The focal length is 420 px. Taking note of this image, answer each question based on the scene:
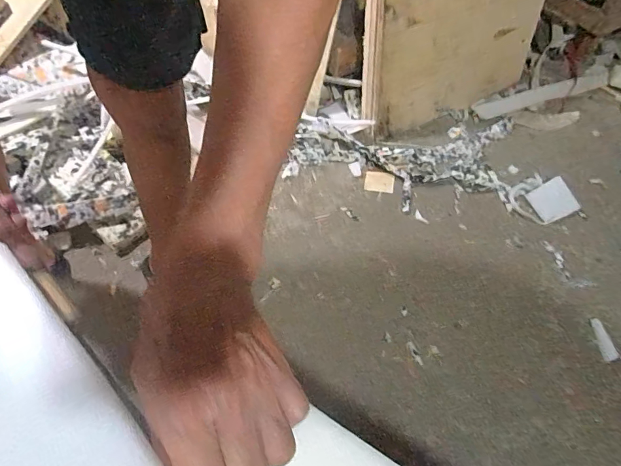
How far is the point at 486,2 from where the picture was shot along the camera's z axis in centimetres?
100.8

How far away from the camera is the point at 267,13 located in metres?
0.233

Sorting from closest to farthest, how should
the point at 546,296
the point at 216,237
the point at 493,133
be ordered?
the point at 216,237
the point at 546,296
the point at 493,133

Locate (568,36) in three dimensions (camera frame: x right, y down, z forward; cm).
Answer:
(85.1, -64.8, 138.8)

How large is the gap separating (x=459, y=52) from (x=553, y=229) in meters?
0.504

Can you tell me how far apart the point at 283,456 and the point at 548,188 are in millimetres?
1036

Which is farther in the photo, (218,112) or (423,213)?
(423,213)

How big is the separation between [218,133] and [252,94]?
0.096 ft

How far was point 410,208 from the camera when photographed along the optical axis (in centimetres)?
99.6

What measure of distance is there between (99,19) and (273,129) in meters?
0.331

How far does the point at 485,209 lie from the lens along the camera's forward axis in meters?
1.018

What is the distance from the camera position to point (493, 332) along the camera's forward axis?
85.1 centimetres

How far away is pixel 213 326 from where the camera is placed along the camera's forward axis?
0.223 m

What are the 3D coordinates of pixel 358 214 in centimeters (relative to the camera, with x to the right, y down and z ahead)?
(11.1, -4.3, 97.9)

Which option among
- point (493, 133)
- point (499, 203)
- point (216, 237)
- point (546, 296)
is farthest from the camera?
point (493, 133)

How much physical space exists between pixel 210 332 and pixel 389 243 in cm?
75.3

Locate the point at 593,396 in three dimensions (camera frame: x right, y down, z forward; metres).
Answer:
(0.528, 0.304, 0.785)

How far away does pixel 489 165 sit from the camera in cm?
109.8

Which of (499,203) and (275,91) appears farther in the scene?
(499,203)

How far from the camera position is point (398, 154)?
1.075m

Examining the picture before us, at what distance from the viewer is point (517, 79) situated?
1236 mm

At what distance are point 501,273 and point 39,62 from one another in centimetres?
128.4

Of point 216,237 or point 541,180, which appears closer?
point 216,237
